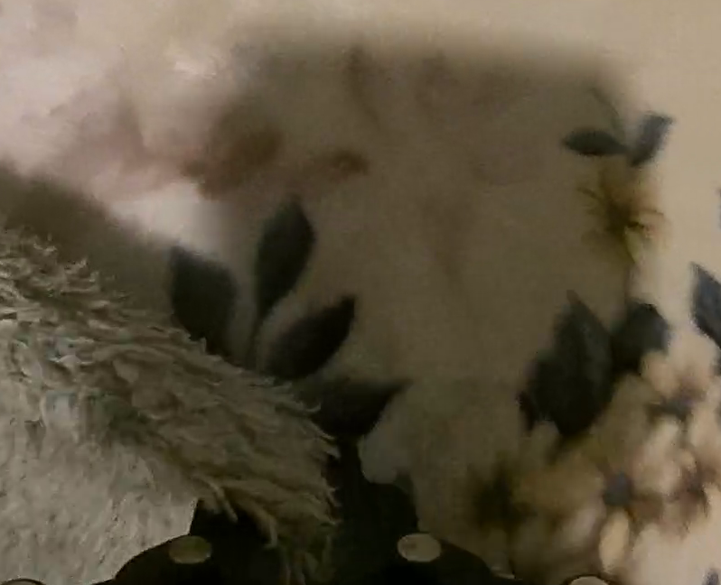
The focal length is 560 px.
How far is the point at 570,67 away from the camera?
0.143 m

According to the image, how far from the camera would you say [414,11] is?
13.6cm

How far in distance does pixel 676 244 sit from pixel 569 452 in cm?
7.3

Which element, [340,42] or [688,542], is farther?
[688,542]

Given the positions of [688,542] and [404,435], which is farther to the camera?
[688,542]

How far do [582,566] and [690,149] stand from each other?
0.140m

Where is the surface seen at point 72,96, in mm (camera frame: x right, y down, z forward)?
(-76, -54, 126)

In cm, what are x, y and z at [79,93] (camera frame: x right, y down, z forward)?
(-7.4, -5.4, 12.6)

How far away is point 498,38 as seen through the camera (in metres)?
0.140

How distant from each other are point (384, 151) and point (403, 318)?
0.043 m

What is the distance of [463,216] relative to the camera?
143mm

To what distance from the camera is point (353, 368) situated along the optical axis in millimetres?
141

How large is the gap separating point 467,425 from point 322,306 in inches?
2.07

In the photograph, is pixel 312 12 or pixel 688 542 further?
pixel 688 542

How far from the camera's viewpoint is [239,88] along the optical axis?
132mm

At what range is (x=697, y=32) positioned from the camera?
148mm

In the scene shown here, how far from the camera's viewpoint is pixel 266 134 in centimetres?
13.4

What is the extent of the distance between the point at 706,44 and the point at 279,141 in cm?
15.1

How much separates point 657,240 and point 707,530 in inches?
4.57

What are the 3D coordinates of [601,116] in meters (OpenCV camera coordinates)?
(0.072, -0.052, 0.146)

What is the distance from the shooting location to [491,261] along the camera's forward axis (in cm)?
14.5
